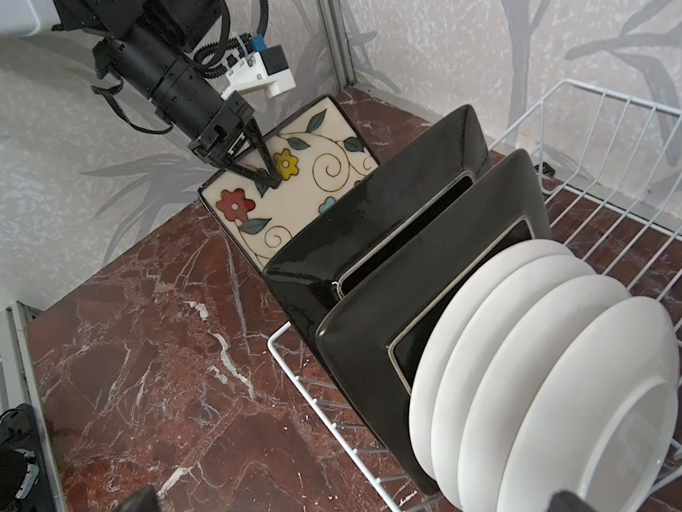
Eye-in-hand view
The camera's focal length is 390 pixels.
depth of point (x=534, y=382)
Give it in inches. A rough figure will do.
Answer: 9 inches
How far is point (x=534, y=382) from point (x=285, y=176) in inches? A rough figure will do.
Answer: 15 inches
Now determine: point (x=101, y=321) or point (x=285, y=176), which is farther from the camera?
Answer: point (x=101, y=321)
